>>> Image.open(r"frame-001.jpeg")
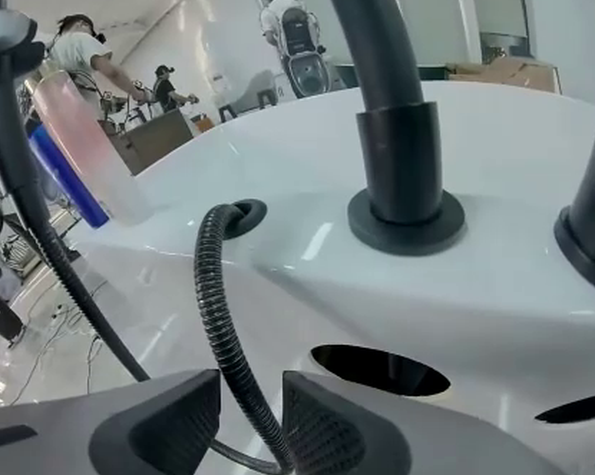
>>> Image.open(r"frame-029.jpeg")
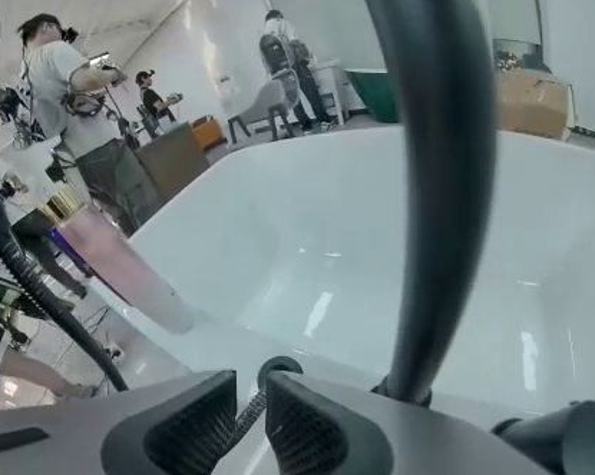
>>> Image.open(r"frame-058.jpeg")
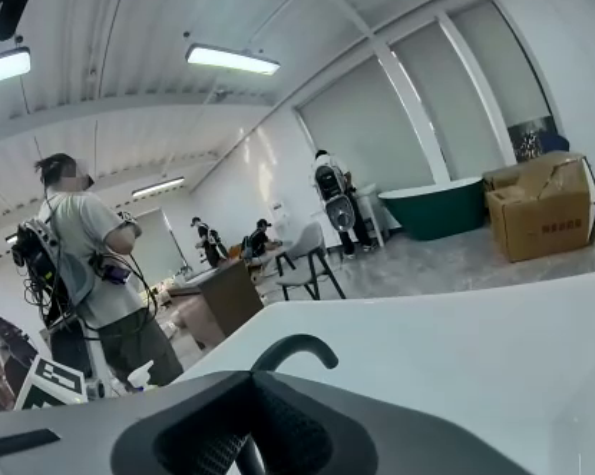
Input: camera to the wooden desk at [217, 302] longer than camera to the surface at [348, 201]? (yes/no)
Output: No.
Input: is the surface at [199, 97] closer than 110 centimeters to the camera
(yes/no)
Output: No.
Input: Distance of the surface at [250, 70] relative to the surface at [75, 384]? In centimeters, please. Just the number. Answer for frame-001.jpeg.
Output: 431.8
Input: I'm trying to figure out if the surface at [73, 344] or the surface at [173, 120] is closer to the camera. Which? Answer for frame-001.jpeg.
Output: surface at [73, 344]
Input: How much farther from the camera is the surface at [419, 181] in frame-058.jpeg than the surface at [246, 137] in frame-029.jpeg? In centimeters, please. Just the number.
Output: 138.2
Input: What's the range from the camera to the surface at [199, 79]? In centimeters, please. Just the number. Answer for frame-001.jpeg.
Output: 336.3
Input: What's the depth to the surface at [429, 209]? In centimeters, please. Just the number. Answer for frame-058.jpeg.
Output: 242.8
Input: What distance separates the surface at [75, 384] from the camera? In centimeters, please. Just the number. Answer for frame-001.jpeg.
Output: 58.3
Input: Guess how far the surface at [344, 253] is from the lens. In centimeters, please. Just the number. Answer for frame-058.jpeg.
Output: 329.1
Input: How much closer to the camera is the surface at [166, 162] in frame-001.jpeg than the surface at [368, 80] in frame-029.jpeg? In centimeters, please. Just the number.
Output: 153.3
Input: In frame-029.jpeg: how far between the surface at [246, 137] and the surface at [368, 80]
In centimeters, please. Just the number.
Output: 155.5
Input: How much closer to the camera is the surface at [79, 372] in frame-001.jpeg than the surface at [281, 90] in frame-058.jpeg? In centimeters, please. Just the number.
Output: 277.8
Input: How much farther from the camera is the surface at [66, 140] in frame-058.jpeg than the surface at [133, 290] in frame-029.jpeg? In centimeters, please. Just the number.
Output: 148.6
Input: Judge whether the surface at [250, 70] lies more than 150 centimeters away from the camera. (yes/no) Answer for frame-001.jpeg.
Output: Yes.
